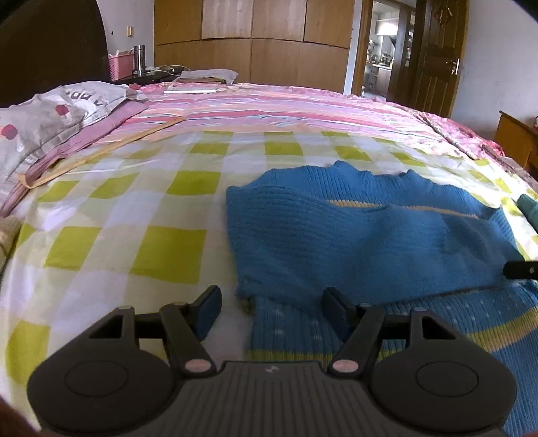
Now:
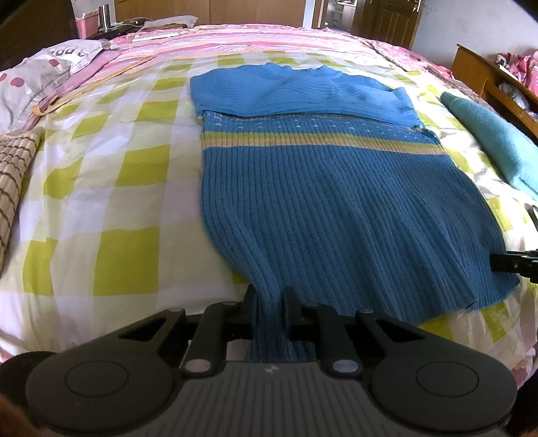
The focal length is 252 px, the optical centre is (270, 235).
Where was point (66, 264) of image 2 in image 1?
out of view
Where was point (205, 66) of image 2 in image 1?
[248, 153]
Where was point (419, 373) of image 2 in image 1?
on the gripper
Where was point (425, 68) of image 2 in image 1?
[481, 147]
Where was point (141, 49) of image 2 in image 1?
[171, 106]
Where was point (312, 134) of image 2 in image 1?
hidden
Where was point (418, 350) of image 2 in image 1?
on the gripper
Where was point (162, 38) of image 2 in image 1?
[197, 94]
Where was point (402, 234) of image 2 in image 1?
out of view
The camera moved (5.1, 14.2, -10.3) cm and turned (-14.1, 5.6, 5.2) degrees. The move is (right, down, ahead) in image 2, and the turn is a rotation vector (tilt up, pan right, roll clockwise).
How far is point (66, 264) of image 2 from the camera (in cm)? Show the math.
Same point in image 1: out of view, so can't triangulate
Estimated depth: about 15.4 cm
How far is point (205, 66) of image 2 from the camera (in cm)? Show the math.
Same point in image 1: (248, 153)
Lens distortion: too large to triangulate
Estimated depth: about 40.1 cm
